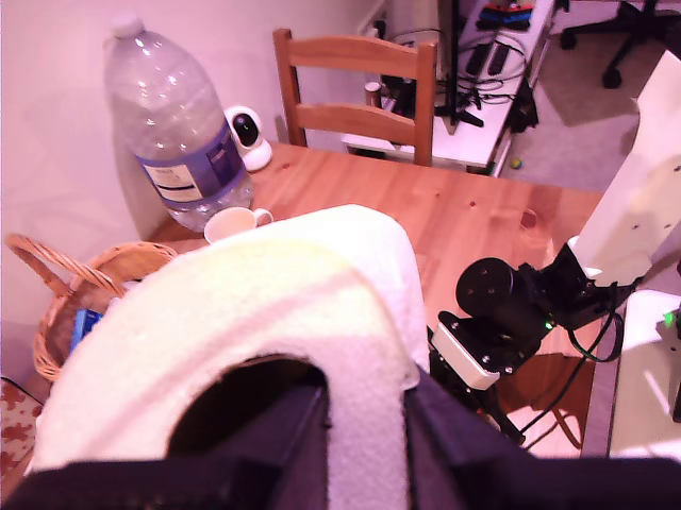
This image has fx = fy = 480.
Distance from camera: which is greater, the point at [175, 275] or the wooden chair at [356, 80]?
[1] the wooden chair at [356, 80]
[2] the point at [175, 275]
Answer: [1]
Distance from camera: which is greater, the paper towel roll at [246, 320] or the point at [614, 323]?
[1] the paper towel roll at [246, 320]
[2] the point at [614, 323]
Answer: [2]
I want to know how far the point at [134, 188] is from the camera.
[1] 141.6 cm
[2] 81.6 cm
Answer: [2]
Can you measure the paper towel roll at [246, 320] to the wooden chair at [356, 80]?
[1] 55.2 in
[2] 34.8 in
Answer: [1]
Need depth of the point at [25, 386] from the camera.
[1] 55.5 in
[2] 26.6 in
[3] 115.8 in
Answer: [2]
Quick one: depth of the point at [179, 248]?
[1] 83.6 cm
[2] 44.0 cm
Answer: [1]
